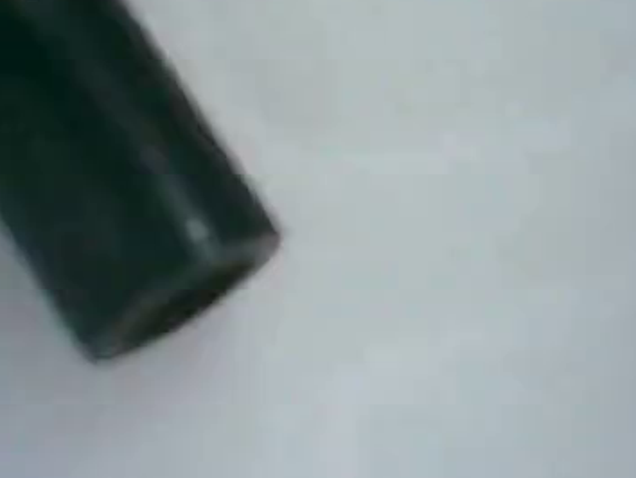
the surface at (575, 207) or the sleeve at (85, 160) farther away	surface at (575, 207)
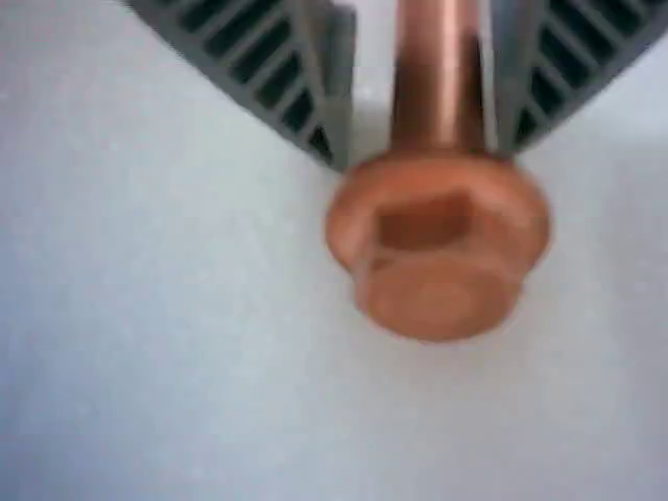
the surface at (232, 276) or the surface at (305, 408) farther away	surface at (305, 408)
